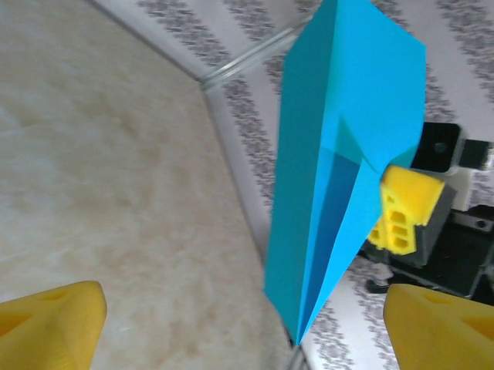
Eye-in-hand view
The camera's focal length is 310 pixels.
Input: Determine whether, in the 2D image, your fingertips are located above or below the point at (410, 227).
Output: below
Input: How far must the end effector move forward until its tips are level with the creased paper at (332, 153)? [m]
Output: approx. 0.083 m
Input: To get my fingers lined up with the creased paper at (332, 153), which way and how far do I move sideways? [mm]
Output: 46 mm to the right
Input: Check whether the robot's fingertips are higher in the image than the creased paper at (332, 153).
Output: no
